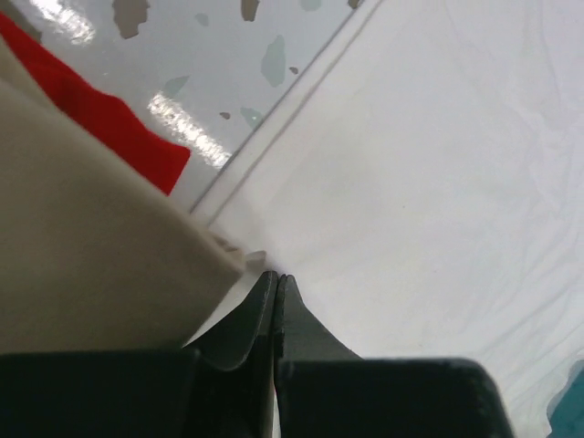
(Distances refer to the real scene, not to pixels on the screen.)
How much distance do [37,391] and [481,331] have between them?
407mm

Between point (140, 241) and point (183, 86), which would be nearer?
point (140, 241)

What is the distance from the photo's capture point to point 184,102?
0.505 ft

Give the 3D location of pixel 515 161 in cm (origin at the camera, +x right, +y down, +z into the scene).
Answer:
(18.4, -5.1, 29.8)

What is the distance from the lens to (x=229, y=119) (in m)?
0.166

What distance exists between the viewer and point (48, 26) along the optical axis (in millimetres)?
124

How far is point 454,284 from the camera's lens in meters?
0.310

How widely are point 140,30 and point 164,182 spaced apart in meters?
0.061

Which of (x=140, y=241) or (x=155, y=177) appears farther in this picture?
(x=155, y=177)

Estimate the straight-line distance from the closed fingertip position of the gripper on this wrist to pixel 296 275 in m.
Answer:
0.068

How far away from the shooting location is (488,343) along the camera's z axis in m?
0.383

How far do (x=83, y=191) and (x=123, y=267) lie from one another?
0.68 inches

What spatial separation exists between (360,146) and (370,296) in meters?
0.109

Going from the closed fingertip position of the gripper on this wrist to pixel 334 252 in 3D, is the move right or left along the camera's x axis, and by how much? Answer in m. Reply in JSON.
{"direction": "right", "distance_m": 0.031}

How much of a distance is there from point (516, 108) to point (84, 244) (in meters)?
0.311

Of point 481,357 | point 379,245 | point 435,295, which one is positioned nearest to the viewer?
point 379,245

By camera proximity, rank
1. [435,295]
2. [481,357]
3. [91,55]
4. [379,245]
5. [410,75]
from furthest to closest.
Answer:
[481,357], [435,295], [379,245], [410,75], [91,55]

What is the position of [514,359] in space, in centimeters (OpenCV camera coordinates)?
(26.6, 16.8, 43.2)

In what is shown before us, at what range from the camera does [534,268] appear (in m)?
0.382

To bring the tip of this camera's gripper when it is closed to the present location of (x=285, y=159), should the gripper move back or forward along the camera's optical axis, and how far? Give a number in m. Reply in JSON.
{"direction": "forward", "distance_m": 0.039}

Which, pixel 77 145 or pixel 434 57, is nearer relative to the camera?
pixel 77 145

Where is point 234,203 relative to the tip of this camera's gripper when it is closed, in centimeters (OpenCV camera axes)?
(-2.4, -3.4, 3.2)

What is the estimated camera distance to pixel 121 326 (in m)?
0.076

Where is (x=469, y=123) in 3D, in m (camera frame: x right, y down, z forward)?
(0.123, -0.070, 0.253)

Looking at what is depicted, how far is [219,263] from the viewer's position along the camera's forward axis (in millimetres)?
84

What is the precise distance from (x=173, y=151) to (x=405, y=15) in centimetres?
15.3

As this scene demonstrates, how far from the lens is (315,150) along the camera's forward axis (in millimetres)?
195
